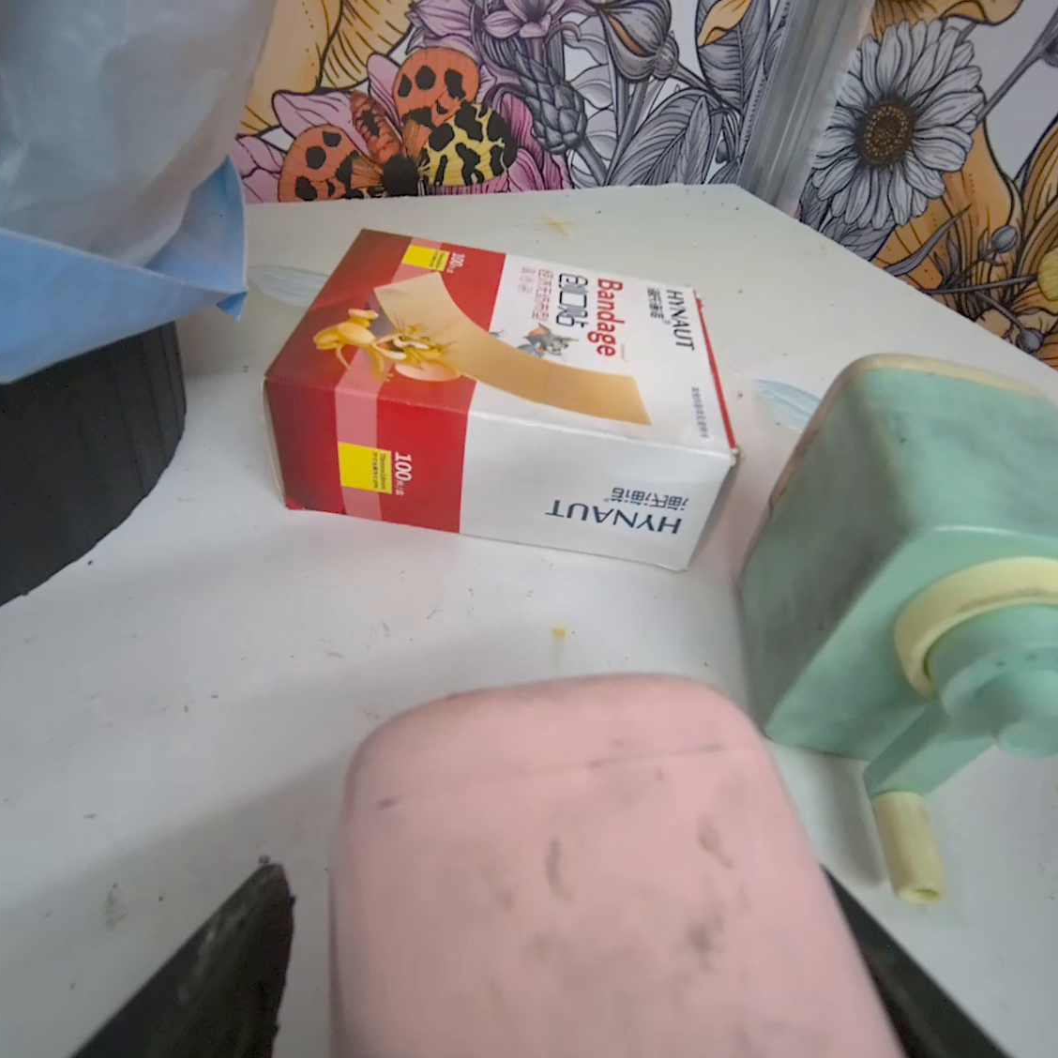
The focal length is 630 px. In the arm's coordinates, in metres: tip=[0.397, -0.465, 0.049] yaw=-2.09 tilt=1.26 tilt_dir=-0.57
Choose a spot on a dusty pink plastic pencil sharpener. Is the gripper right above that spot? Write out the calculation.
Dusty pink plastic pencil sharpener: pixel (590, 995)
Where the gripper would land: (545, 902)
Offset right in the picture ≈ -0.002 m
Offset up in the picture ≈ -0.019 m
Picture right, in the arm's axes = (cos(yaw), sin(yaw)) = (cos(-2.09), sin(-2.09)) = (-0.496, -0.868)
Picture up, in the arm's axes = (-sin(yaw), cos(yaw)) = (0.868, -0.496)
Move = offset right × picture right + offset up × picture up = -0.002 × (-0.496, -0.868) + (-0.019) × (0.868, -0.496) = (-0.015, 0.011) m
New position = tip + move = (0.397, -0.465) + (-0.015, 0.011) = (0.382, -0.454) m
Length of the move = √((-0.015)² + 0.011²) = 0.019 m
Lined up (within 0.02 m)? 0.019 < 0.02, so yes
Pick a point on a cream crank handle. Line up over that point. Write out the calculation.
Cream crank handle: pixel (910, 851)
Where the gripper would land: (545, 902)
Offset right in the picture ≈ 0.083 m
Offset up in the picture ≈ 0.021 m
Picture right, in the arm's axes = (cos(yaw), sin(yaw)) = (cos(-2.09), sin(-2.09)) = (-0.496, -0.868)
Picture up, in the arm's axes = (-sin(yaw), cos(yaw)) = (0.868, -0.496)
Move = offset right × picture right + offset up × picture up = 0.083 × (-0.496, -0.868) + 0.021 × (0.868, -0.496) = (-0.023, -0.082) m
New position = tip + move = (0.397, -0.465) + (-0.023, -0.082) = (0.374, -0.547) m
Length of the move = √((-0.023)² + (-0.082)²) = 0.085 m
Lined up to begin with (within 0.02 m)? 0.085 ≥ 0.02, so no
